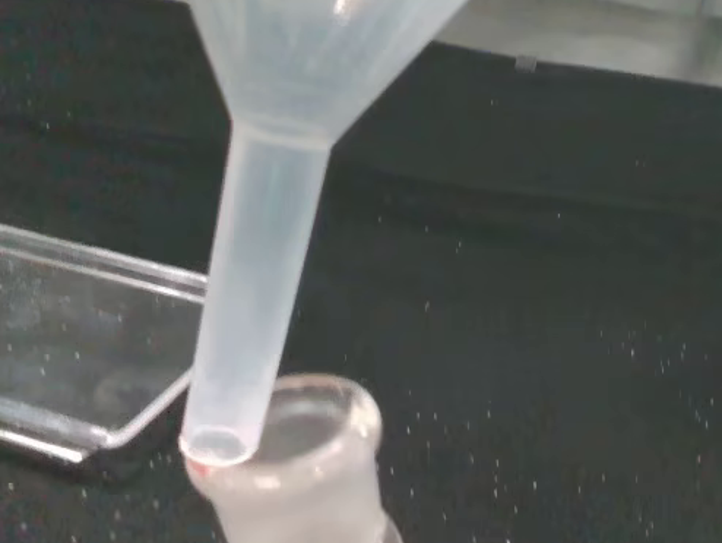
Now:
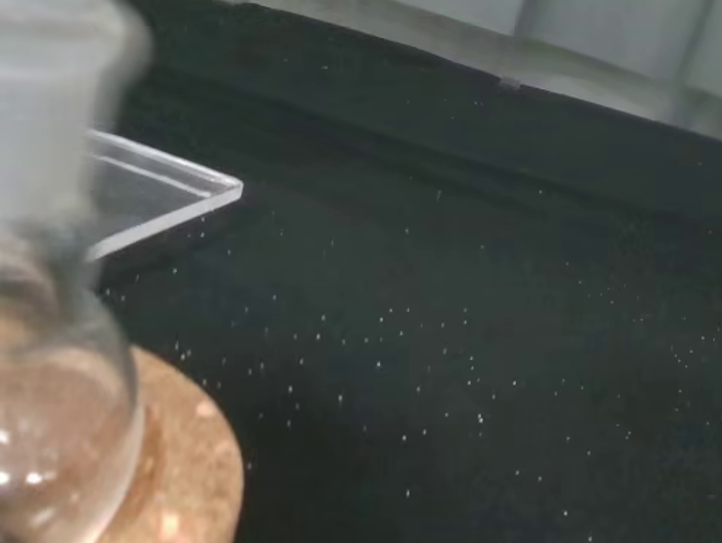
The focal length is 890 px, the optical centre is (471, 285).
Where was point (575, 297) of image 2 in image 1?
[598, 352]
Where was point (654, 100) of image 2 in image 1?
[676, 36]
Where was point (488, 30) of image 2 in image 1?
out of view
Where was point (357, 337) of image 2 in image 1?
[393, 453]
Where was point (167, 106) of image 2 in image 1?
[193, 185]
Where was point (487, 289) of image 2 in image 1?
[513, 361]
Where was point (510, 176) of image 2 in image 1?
[530, 198]
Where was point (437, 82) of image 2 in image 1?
[451, 81]
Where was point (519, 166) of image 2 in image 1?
[538, 182]
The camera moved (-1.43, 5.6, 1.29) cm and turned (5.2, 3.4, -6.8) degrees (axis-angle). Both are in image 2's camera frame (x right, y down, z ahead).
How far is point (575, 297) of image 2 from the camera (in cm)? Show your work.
Same point in image 1: (598, 352)
Lens distortion: small
Without the rotation = (598, 352) rotated by (-5.2, -3.4, 6.8) degrees = (532, 445)
Disparity in y = 445 − 297 = 148 px
Pixels from centre = 445 − 285 = 160 px
Depth = (focal length × move down − pixels from centre × move ahead) / disparity = (890 × 5.6 − 160 × 1.29) / 148 = (4984 − 206.4) / 148 = 4777.6 / 148 = 32.3 cm
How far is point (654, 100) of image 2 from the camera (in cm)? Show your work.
Same point in image 1: (676, 36)
Lens distortion: small
Without the rotation = (676, 36) rotated by (-5.2, -3.4, 6.8) degrees = (640, 145)
Disparity in y = 145 − 100 = 45 px
Pixels from centre = 145 − 285 = -140 px
Depth = (focal length × move down − pixels from centre × move ahead) / disparity = (890 × 5.6 − (-140) × 1.29) / 45 = (4984 − (-180.6)) / 45 = 5164.6 / 45 = 114.8 cm
